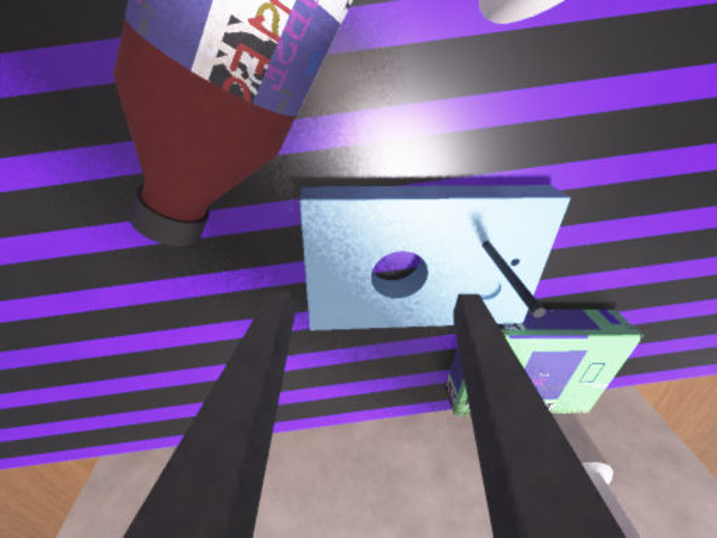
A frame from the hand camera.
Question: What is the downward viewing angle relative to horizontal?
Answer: Around 56°

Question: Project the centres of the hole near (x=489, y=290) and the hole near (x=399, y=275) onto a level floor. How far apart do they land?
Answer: Around 2 inches

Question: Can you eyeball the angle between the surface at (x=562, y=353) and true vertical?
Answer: Around 90°

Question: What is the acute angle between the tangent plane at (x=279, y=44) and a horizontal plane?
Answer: Around 34°

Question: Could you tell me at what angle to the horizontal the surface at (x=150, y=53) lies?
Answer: Around 27°

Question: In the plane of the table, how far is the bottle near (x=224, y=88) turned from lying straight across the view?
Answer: Around 58°

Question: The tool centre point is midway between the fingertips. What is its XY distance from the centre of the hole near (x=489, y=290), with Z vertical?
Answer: Around 4 inches

